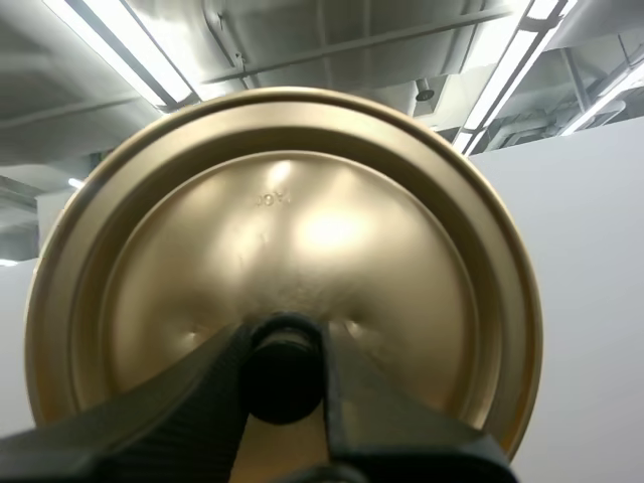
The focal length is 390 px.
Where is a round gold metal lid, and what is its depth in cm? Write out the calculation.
Pixel: (260, 203)
Edge pixels: (47, 248), (534, 280)
Apparent span = sqrt((534 - 47)**2 + (280 - 248)**2) = 488 px
Actual span ~ 17.6 cm
Distance from the camera = focal length * actual span / apparent span = 390 * 17.6 / 488 = 14.1 cm
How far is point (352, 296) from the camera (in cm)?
14.4
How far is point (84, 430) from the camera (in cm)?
6.0
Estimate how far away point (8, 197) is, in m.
3.312
